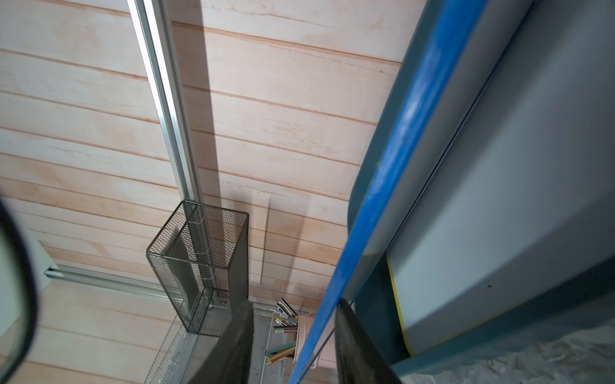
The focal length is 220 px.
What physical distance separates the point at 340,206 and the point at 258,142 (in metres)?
0.19

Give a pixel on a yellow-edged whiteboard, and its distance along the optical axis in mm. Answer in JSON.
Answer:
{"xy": [498, 232], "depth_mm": 151}

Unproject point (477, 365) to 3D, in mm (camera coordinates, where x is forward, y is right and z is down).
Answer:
(182, 154, 139)

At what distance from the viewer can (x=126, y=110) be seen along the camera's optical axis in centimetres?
36.5

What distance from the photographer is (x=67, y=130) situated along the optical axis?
403mm

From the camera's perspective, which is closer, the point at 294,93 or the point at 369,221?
the point at 369,221

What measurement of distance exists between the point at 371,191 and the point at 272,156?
0.33 metres

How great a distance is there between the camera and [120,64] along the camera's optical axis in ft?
1.06

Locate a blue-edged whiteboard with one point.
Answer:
(409,109)

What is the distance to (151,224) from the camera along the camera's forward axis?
536 millimetres

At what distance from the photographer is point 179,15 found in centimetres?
27.7

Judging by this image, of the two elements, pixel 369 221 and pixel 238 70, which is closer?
pixel 369 221

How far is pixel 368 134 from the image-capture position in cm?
33.1

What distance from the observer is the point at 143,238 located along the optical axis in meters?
0.58

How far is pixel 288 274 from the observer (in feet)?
1.93

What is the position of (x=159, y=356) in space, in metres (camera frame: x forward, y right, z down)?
(0.506, -0.318, 0.368)

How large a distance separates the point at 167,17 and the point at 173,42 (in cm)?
2.5

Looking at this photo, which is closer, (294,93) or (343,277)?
(343,277)

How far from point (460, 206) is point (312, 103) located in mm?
220
